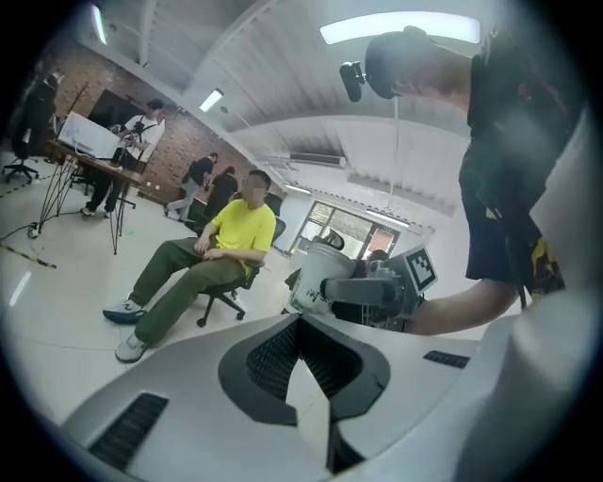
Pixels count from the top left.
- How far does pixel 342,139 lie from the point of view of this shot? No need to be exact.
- That's 226 cm.
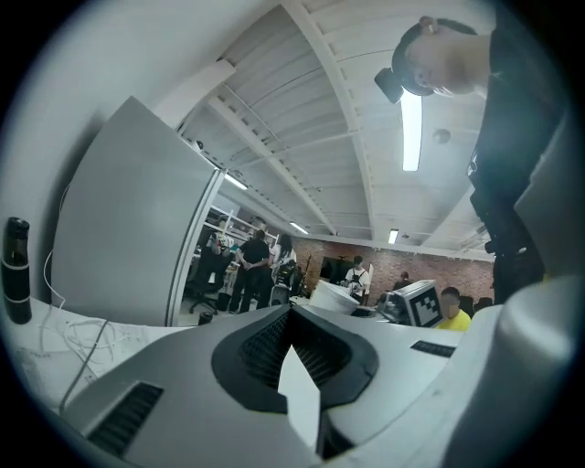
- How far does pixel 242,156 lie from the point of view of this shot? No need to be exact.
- That's 256 cm.
